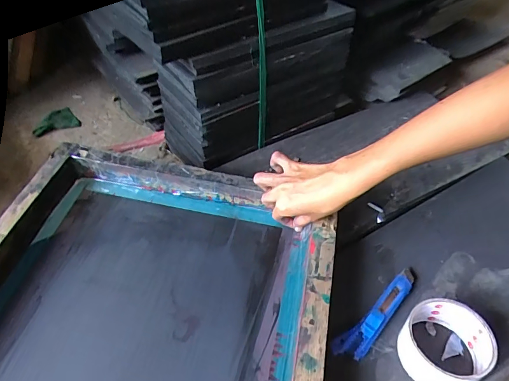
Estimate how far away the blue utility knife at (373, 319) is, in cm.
42.5
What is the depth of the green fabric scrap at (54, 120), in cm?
72.2
